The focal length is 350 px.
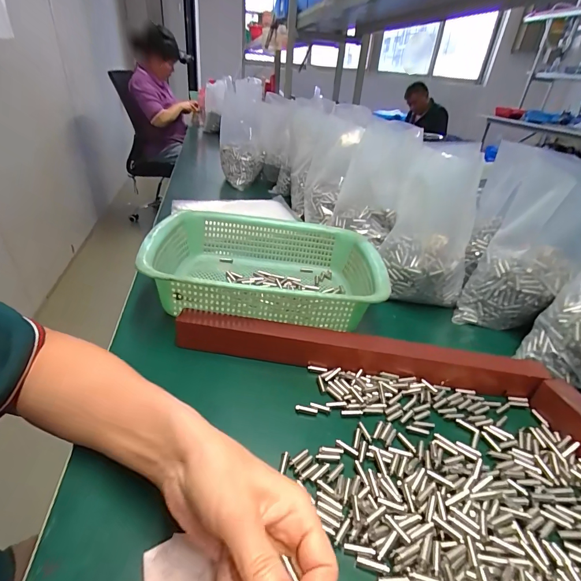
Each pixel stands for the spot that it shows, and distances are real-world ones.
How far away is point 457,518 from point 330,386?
0.152m

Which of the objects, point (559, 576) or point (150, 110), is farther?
point (150, 110)

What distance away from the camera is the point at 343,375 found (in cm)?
37.2

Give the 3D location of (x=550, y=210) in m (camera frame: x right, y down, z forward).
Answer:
(0.301, -0.093, 0.403)

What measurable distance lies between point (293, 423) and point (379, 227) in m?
0.343

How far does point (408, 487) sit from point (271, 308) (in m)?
0.264

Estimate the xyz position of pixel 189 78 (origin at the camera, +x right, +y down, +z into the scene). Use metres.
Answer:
(-0.720, -1.511, 2.485)

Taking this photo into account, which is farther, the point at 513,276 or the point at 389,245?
the point at 389,245

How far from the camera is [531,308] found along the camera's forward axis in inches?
17.84

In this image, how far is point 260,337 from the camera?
37.1 centimetres

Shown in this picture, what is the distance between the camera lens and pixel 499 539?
0.811 feet

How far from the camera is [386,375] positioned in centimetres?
37.7

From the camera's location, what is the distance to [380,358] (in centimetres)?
37.5

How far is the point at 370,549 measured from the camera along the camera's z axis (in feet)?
0.777

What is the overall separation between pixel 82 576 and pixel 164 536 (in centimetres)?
4.8

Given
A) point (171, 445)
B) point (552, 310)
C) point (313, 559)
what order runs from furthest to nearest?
1. point (552, 310)
2. point (171, 445)
3. point (313, 559)

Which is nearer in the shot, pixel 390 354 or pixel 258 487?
pixel 258 487

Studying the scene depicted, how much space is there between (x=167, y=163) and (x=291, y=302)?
1889 mm

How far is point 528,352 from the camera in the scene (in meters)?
0.414

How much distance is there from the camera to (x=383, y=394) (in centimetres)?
35.9

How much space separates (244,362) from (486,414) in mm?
258

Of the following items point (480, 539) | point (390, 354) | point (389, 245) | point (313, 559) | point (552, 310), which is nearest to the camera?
point (313, 559)

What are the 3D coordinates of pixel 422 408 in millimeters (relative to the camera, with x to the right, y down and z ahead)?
(133, 119, 351)
